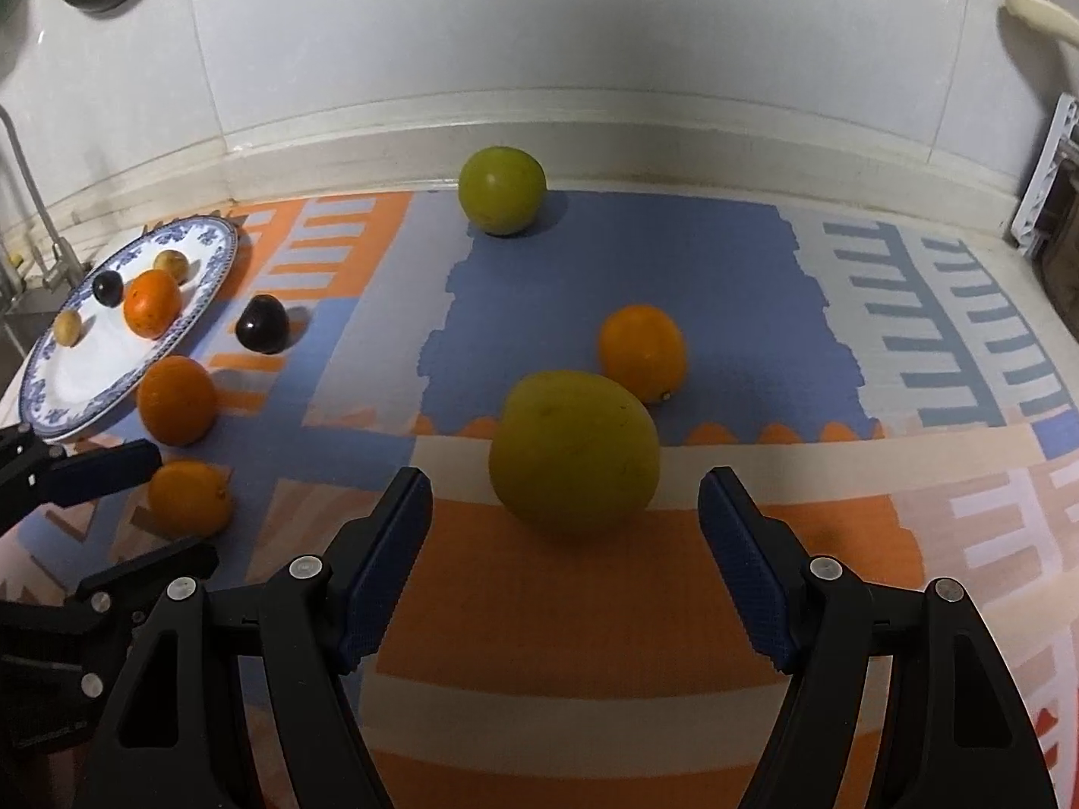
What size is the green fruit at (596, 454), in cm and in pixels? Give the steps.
True size ~ 4.6 cm
Edges: (489, 454), (659, 454)
Size in pixels = 659 - 489 = 170 px
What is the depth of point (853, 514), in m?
0.138
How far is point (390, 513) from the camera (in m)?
0.092
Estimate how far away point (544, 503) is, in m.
0.117
